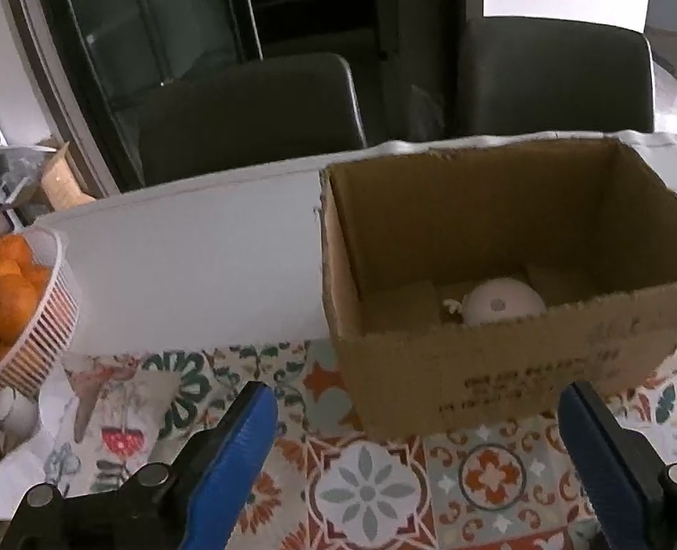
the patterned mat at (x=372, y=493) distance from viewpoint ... 29.6 centimeters
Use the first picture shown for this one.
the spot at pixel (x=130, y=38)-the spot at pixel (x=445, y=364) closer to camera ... the spot at pixel (x=445, y=364)
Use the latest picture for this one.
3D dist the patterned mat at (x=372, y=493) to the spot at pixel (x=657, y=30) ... 382.0 centimeters
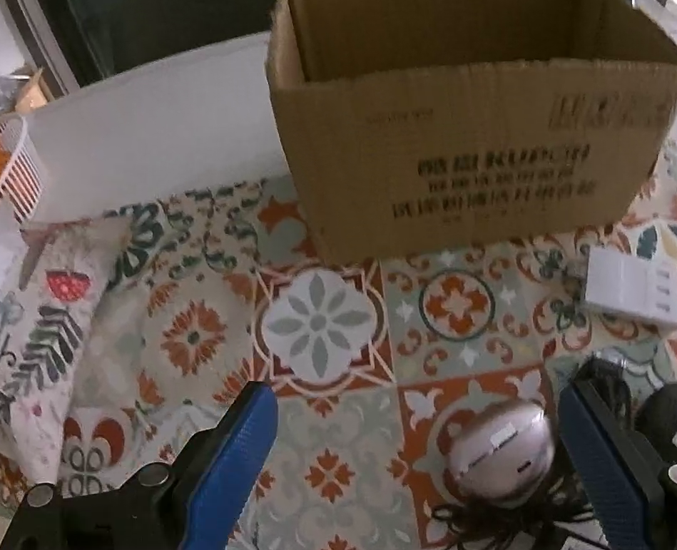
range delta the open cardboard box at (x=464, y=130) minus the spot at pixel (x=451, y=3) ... -6.8 centimeters
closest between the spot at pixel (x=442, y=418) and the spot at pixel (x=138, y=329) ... the spot at pixel (x=442, y=418)
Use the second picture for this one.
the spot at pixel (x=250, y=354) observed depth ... 28.9 centimeters
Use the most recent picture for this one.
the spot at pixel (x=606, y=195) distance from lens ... 25.6 centimeters
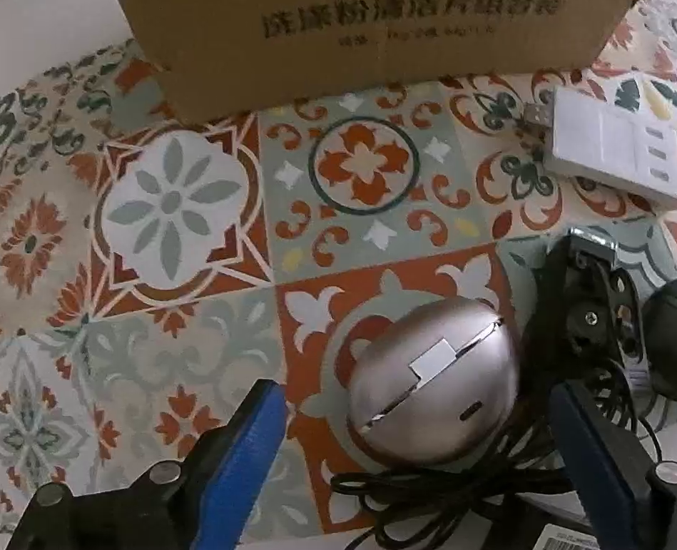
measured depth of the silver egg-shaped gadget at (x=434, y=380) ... 13.3 centimeters
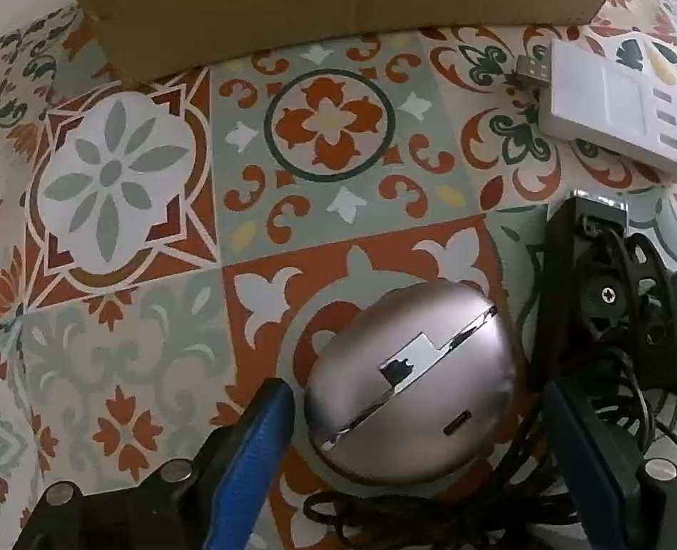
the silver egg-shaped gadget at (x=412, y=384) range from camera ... 10.7 centimeters
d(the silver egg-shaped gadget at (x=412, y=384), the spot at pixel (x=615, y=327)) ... 6.4 centimeters
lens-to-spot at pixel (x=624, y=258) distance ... 11.3 centimeters
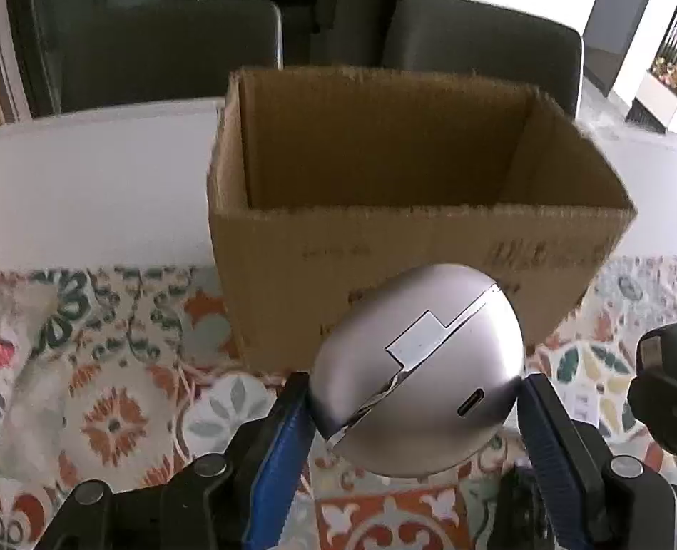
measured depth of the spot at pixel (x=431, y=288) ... 10.8 centimeters
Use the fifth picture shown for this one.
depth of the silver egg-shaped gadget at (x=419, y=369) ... 10.0 centimeters
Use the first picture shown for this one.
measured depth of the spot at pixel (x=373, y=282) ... 39.3 centimeters
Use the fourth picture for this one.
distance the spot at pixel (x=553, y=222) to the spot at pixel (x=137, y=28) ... 17.3 centimeters
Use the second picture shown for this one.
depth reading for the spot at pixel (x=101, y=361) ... 30.7 centimeters
